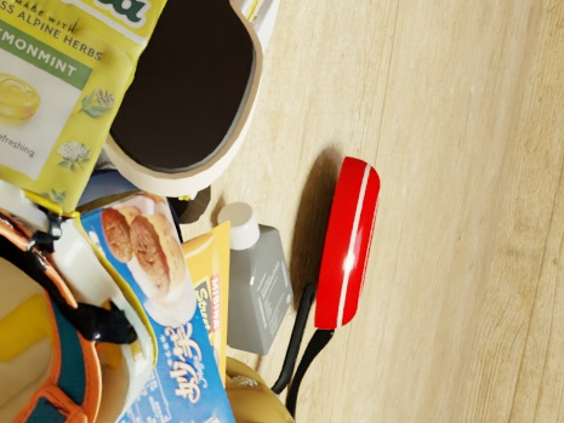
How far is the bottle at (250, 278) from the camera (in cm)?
111.8
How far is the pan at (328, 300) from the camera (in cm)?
136.8
